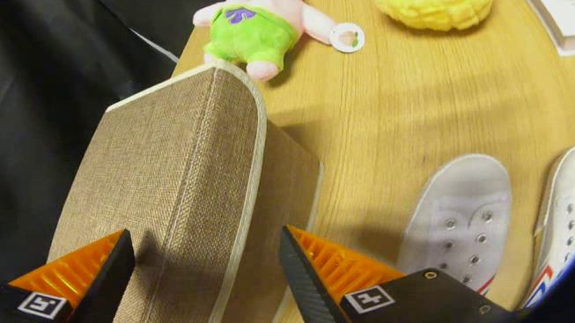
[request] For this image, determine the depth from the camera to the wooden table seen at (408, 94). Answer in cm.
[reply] 32.0 centimeters.
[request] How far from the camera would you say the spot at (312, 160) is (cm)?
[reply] 32.5 centimeters.
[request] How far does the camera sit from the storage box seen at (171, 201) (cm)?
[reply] 16.3 centimeters.
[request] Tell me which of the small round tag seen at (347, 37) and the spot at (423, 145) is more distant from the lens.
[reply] The small round tag seen at (347, 37).
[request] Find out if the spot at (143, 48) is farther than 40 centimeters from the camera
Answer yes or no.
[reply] Yes.
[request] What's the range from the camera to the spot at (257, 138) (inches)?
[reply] 8.4 inches.
